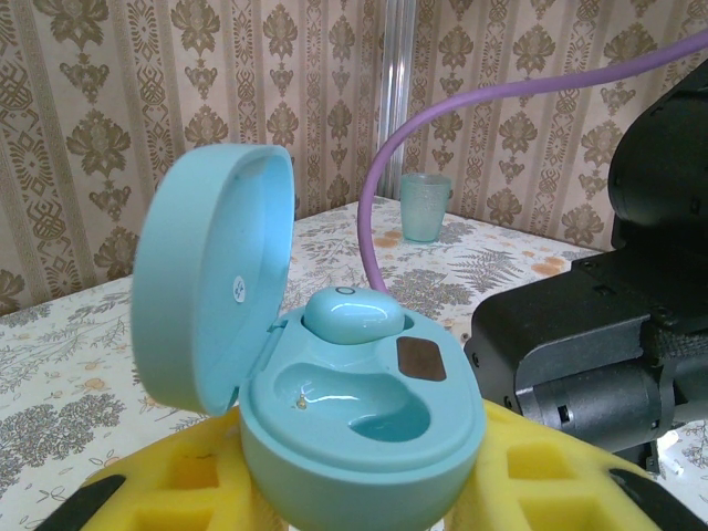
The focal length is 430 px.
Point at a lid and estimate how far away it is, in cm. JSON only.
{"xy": [188, 295], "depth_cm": 5.0}
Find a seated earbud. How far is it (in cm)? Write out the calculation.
Pixel: (345, 315)
Endpoints: (303, 316), (404, 316)
Span in the image = 404 - 303 = 101 px
Physical span ~ 2.1 cm
Depth = focal length * physical span / span in the image = 430 * 2.1 / 101 = 8.9 cm
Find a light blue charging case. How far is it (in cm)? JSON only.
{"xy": [355, 389], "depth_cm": 7.3}
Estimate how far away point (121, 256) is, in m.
0.54
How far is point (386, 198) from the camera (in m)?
0.94
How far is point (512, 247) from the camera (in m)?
0.69
